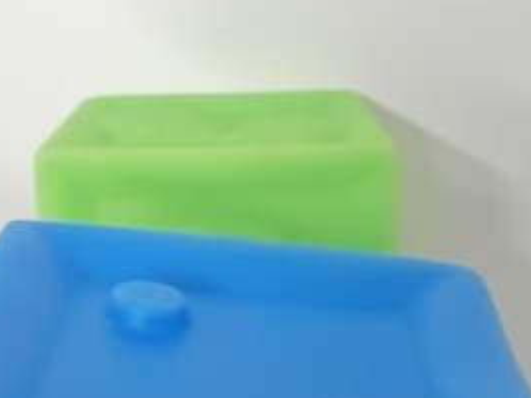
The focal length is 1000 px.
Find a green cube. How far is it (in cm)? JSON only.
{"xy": [279, 166], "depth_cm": 14.9}
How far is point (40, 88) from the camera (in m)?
0.195
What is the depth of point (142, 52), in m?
0.193
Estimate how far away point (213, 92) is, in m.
0.195
